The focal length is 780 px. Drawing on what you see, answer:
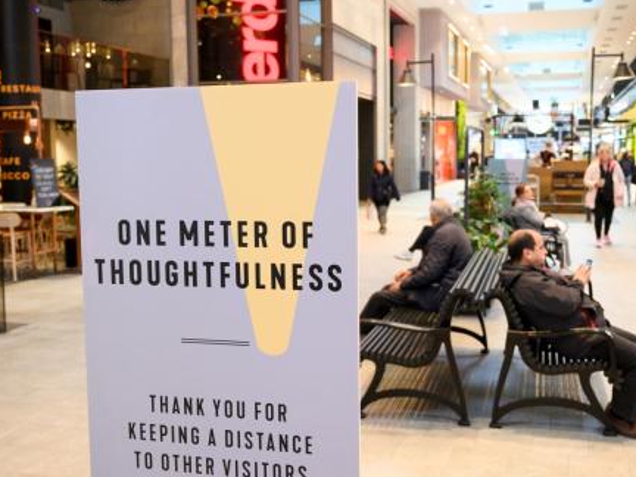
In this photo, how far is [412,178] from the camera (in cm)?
2943

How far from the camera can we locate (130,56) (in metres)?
17.0

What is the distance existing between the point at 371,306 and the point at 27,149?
362 inches

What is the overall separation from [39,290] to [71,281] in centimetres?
73

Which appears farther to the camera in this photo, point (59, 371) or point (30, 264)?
point (30, 264)

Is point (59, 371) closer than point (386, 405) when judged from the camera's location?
No

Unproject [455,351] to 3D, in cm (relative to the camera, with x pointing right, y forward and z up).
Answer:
(115, 645, -94)

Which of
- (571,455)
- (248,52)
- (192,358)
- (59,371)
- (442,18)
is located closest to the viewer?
(192,358)

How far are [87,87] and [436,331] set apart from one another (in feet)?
43.1

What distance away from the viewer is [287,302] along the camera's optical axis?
172cm

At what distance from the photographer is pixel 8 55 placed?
12.9 meters

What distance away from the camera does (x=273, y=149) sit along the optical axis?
1.70 m

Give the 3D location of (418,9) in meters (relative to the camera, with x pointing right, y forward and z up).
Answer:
(3.88, 29.69, 8.80)

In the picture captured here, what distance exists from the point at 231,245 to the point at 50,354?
18.3 ft

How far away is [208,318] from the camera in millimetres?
1795

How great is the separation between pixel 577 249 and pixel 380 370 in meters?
8.77

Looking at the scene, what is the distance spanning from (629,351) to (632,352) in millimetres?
19

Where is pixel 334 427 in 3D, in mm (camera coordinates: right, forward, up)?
(38, 1724, -420)

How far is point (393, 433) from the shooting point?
4.65 meters

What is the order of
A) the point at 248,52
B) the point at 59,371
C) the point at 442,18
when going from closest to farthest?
1. the point at 59,371
2. the point at 248,52
3. the point at 442,18

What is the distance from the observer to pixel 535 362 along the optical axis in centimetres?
465

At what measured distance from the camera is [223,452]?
183cm
